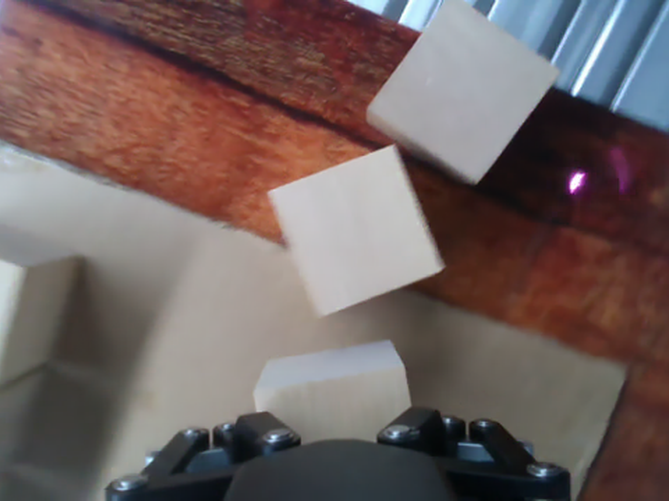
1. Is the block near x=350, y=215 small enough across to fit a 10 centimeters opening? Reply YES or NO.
YES
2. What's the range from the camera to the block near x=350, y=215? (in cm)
Looks like 27.5 centimeters.
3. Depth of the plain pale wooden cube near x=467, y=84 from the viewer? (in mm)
Somewhere near 268 millimeters.
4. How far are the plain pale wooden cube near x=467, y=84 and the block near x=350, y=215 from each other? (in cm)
Roughly 7.5 centimeters in a straight line.
